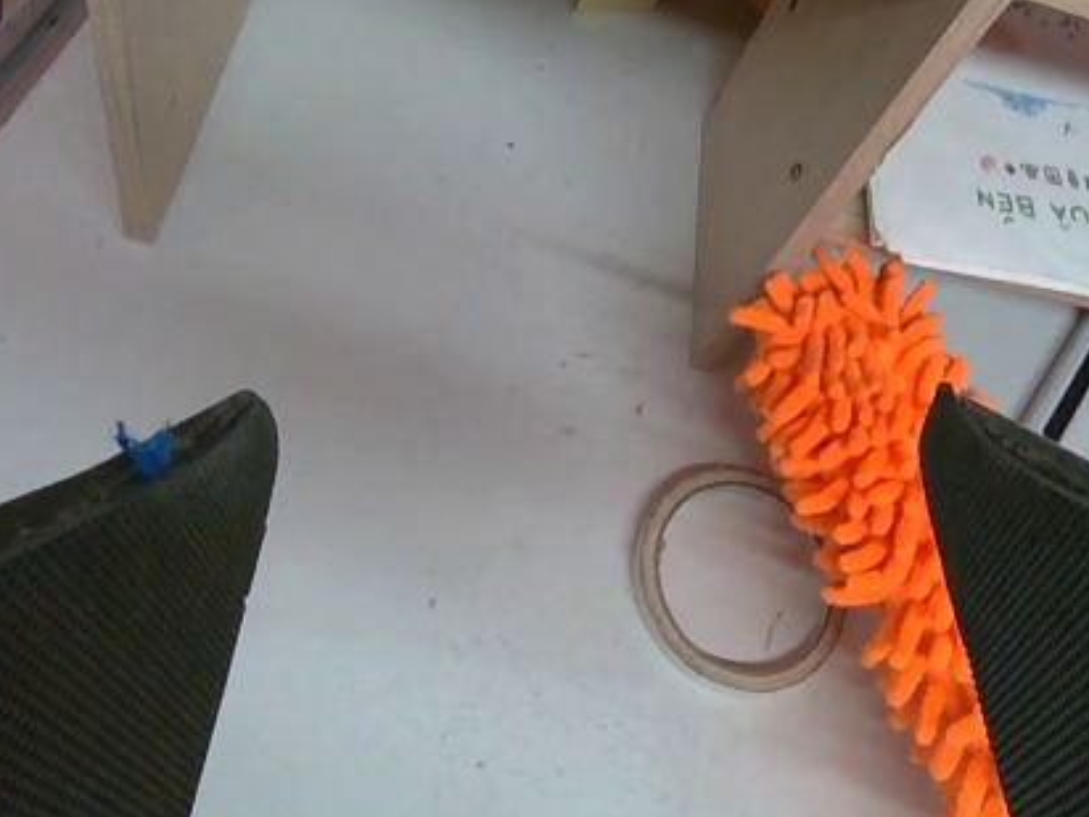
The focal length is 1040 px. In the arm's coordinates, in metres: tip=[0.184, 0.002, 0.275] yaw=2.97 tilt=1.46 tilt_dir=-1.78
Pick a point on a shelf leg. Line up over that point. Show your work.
Shelf leg: at (863, 33)
Where the gripper would land: (387, 738)
Gap right in the image: about 0.127 m
Gap up in the image: about 0.214 m
Image right, in the arm's axes = (cos(yaw), sin(yaw)) = (cos(2.97), sin(2.97)) = (-0.985, 0.171)
Image up, in the arm's axes = (-sin(yaw), cos(yaw)) = (-0.171, -0.985)
Move = gap right * image right + gap up * image up = 0.127 * (-0.985, 0.171) + 0.214 * (-0.171, -0.985) = (-0.162, -0.189) m
Target = tip + move = (0.184, 0.002) + (-0.162, -0.189) = (0.022, -0.187) m
Length of the move = sqrt((-0.162)^2 + (-0.189)^2) = 0.249 m
Lined up to begin with (within 0.02 m)? 0.249 >= 0.02, so no
